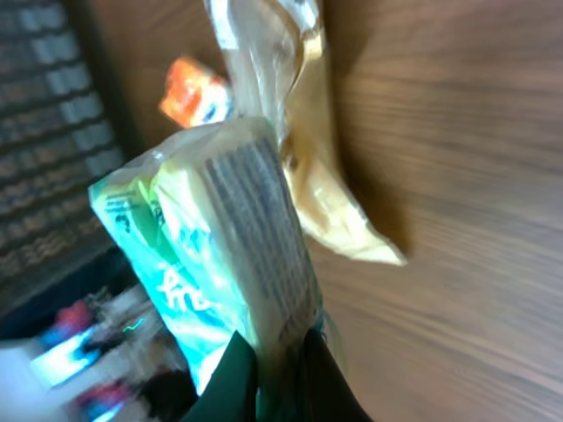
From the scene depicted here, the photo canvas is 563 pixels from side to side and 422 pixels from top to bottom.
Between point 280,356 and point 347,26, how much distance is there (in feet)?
0.627

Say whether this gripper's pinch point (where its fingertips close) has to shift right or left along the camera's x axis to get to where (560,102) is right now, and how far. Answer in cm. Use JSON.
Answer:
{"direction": "right", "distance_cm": 11.1}

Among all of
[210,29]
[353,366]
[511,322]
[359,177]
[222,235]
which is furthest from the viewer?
[353,366]

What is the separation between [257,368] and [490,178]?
0.532 feet

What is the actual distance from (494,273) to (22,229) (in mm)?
503

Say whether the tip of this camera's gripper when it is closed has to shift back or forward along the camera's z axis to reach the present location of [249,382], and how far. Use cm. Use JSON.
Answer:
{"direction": "back", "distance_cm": 2.8}

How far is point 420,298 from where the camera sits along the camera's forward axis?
0.259 m

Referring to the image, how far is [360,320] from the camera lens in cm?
32.7

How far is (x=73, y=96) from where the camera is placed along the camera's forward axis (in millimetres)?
480

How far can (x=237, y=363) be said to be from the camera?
0.071 metres

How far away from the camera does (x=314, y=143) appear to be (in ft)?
0.732

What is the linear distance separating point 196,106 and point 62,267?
13.06 inches

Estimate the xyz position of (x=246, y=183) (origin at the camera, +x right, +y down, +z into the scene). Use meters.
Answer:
(-0.007, -0.006, 0.079)

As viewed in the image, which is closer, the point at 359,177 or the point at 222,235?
the point at 222,235

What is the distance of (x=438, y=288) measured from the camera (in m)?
0.243

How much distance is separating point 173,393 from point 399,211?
1.237 feet

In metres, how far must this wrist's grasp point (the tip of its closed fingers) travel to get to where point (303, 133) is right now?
0.142

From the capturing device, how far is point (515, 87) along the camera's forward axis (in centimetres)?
15.9

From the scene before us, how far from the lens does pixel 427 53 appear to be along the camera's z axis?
182 millimetres

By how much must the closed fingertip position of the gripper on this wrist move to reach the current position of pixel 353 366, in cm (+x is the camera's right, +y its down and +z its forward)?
(6.9, 11.8, 27.6)

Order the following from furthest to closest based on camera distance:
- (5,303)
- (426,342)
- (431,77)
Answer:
(5,303) > (426,342) > (431,77)

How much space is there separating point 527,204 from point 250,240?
158 mm

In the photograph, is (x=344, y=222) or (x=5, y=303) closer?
(x=344, y=222)

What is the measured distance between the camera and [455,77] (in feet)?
0.581

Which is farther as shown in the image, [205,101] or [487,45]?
[205,101]

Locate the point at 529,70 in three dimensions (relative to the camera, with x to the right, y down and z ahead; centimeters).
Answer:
(10.2, -5.8, 15.3)

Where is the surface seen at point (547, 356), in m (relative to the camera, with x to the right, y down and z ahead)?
(0.146, 0.080, 0.203)
